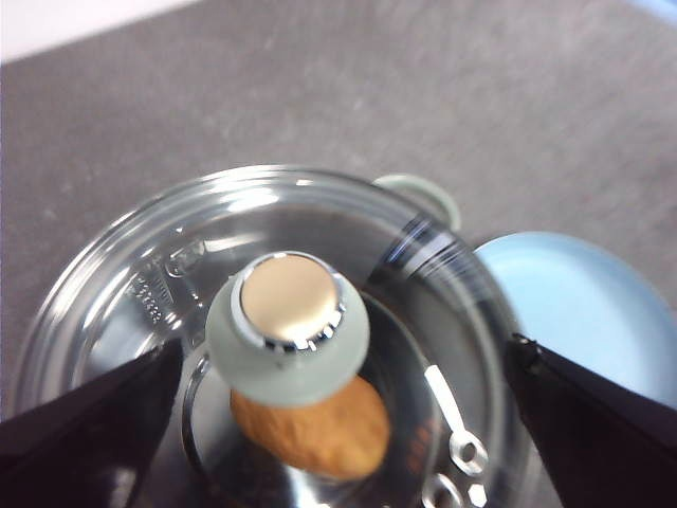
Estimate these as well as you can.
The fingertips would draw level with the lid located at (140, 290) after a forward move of 13.3 cm.
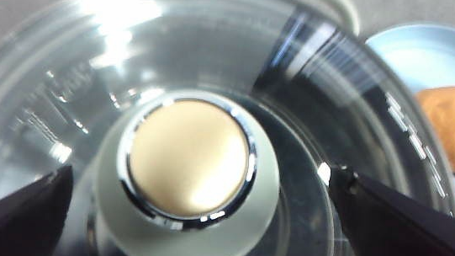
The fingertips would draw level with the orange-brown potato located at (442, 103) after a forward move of 15.9 cm.
